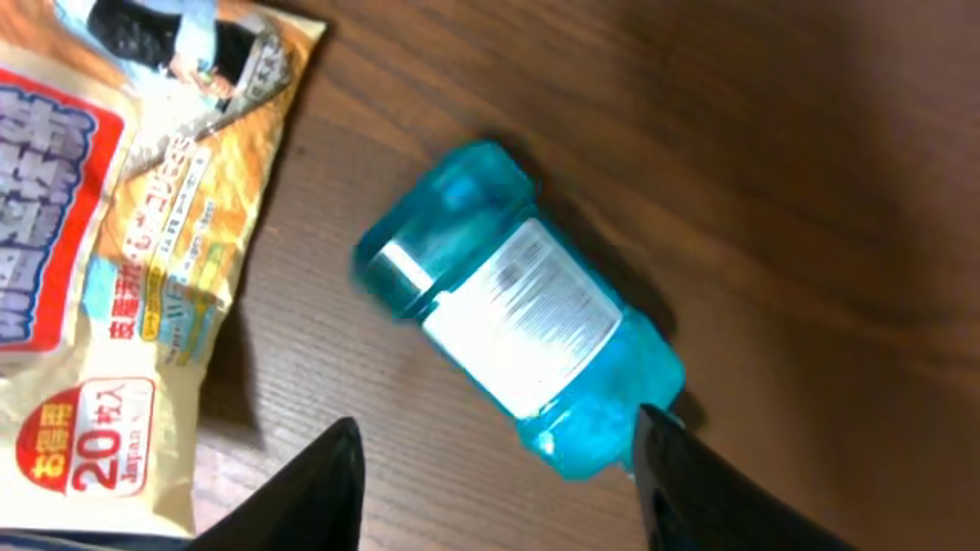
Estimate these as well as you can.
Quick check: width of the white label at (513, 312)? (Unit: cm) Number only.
5.2
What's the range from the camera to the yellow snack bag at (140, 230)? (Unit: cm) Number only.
17.7
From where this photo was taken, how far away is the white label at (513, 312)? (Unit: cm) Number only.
16.5
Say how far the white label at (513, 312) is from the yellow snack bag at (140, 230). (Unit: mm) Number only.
137
